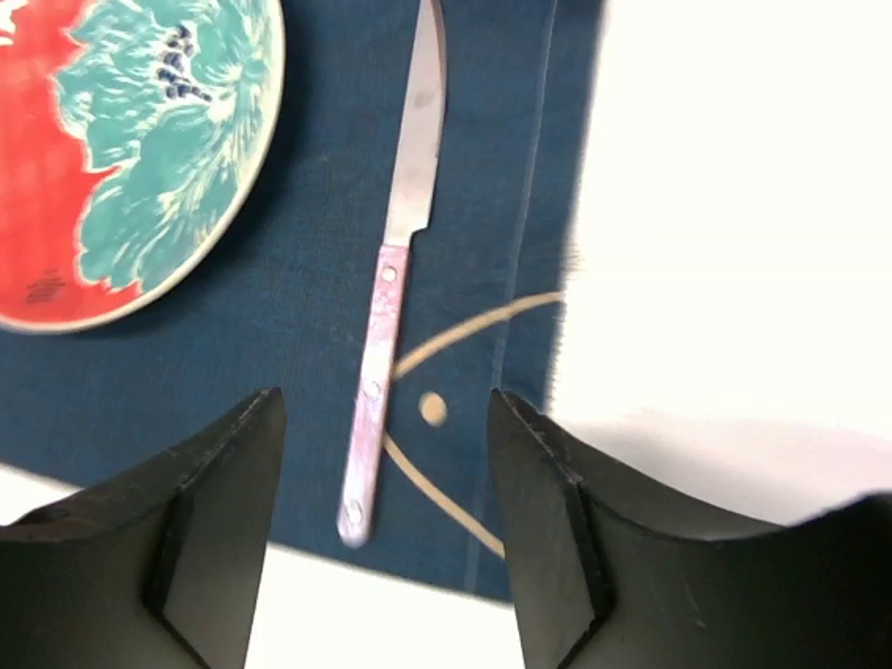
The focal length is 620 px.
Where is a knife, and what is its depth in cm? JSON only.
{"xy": [414, 172], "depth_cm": 25.5}
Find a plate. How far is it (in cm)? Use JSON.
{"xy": [93, 120], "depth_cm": 30.6}
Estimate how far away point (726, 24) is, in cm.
22.7
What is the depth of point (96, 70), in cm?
31.0
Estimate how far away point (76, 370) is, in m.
0.294
